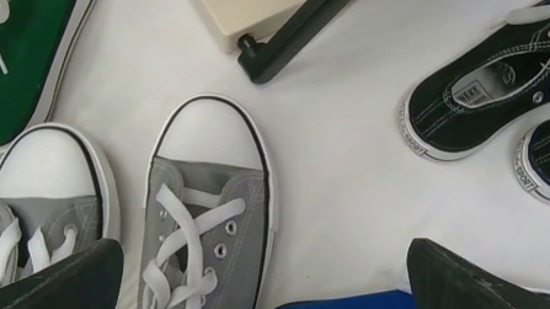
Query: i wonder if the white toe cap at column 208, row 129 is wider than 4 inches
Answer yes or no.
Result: no
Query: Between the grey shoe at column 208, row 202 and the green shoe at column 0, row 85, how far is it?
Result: approximately 6.1 inches
